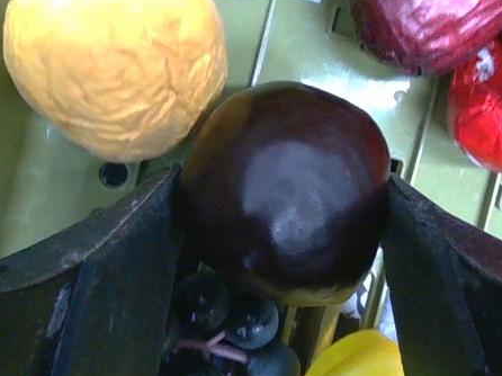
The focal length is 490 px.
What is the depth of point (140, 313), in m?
0.106
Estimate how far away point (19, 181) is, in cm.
16.0
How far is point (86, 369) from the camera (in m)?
0.079
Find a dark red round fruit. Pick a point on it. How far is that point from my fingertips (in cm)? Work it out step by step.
Where the fingertips would meet: pixel (280, 186), depth ≈ 14.9 cm
Dark red round fruit: pixel (280, 198), depth ≈ 11.5 cm
Ahead = object depth - fingertip depth = 11.5 - 14.9 = -3.4 cm
Right of the fingertips ≈ 0.0 cm
Down from the fingertips ≈ -0.1 cm
Distance = √(ahead² + right² + down²) = √((-3.4)² + 0.0² + (-0.1)²) = 3.4 cm
